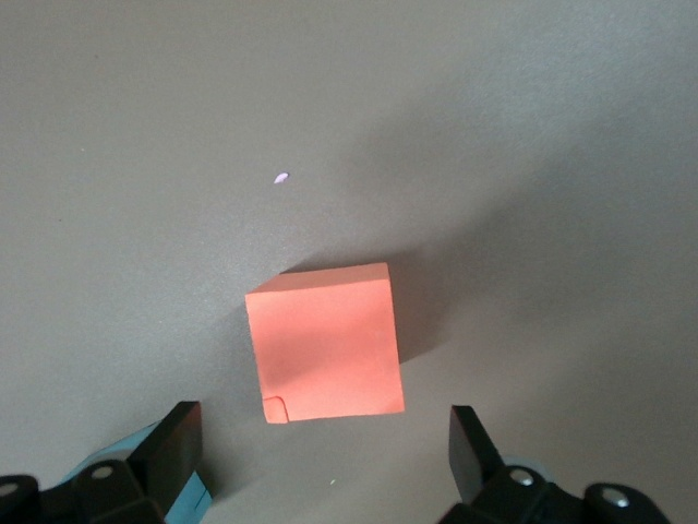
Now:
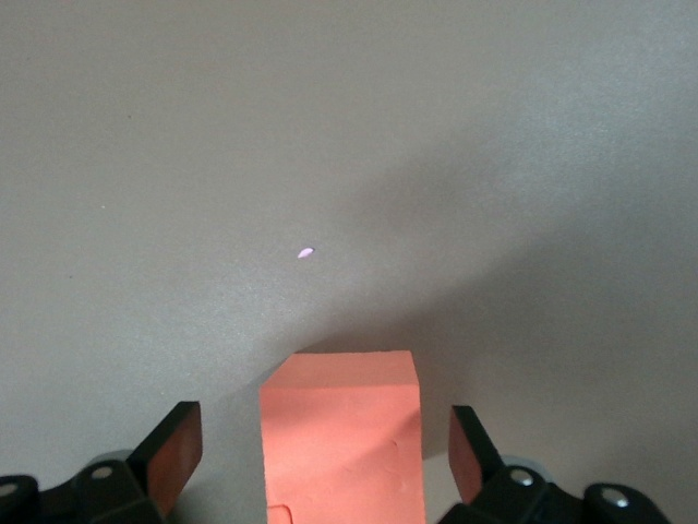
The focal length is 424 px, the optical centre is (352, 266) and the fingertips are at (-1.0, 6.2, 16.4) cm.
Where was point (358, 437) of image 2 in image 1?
[338, 330]
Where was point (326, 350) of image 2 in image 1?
[308, 269]
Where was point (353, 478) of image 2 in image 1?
[337, 366]
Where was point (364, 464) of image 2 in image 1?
[346, 353]
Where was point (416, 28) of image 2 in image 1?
out of view
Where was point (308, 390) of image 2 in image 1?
[291, 292]
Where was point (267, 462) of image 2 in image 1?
[259, 360]
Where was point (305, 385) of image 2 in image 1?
[289, 289]
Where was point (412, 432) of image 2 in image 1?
[386, 322]
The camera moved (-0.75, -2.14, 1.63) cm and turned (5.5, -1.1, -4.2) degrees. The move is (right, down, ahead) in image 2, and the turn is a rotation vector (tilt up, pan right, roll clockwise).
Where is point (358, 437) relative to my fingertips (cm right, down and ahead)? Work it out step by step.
Same point in image 1: (338, 330)
Lens distortion: small
Corrected for the turn = (338, 330) rotated by (-5.5, 1.1, 4.2) degrees = (340, 371)
Parallax in y = 371 − 437 = -66 px
Pixels from centre = 371 − 266 = 105 px
Depth = (focal length × move down − pixels from centre × move ahead) ÷ parallax = (424 × (-2.14) − 105 × 1.63) ÷ (-66) = (-907.36 − 171.15) ÷ (-66) = -1078.51 ÷ (-66) = 16.3 cm
Right of the camera = (x − centre x) × depth ÷ focal length = (358 − 352) × 16.3 ÷ 424 = 0.2 cm
Down from the camera = (y − centre y) × depth ÷ focal length = (437 − 266) × 16.3 ÷ 424 = 6.6 cm
Offset = (right, down, depth) − fingertips = (0.2, 6.6, 16.3) − (-1.0, 6.2, 16.4) = (1.2, 0.4, -0.1) cm
Between the fingers? yes
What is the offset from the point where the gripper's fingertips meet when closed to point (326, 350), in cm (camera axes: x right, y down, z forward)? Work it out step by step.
Same point in image 1: (308, 269)
Lens distortion: small
Corrected for the turn = (308, 269) rotated by (-5.5, 1.1, 4.2) degrees = (314, 307)
Parallax in y = 307 − 350 = -43 px
Pixels from centre = 307 − 266 = 41 px
Depth = (focal length × move down − pixels from centre × move ahead) ÷ parallax = (424 × (-2.14) − 41 × 1.63) ÷ (-43) = (-907.36 − 66.83) ÷ (-43) = -974.19 ÷ (-43) = 22.7 cm
Right of the camera = (x − centre x) × depth ÷ focal length = (326 − 352) × 22.7 ÷ 424 = -1.4 cm
Down from the camera = (y − centre y) × depth ÷ focal length = (350 − 266) × 22.7 ÷ 424 = 4.5 cm
Offset = (right, down, depth) − fingertips = (-1.4, 4.5, 22.7) − (-1.0, 6.2, 16.4) = (-0.4, -1.7, 6.3) cm
Between the fingers? no
